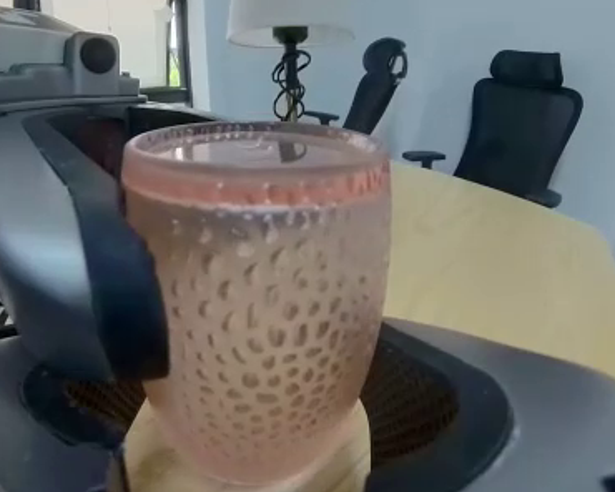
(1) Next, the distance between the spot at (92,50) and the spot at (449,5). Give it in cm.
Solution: approx. 161.2 centimetres
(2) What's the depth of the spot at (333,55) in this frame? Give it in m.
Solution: approx. 1.461 metres
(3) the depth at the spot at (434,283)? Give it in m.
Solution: approx. 0.223 metres
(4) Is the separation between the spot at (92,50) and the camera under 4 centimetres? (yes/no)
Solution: no
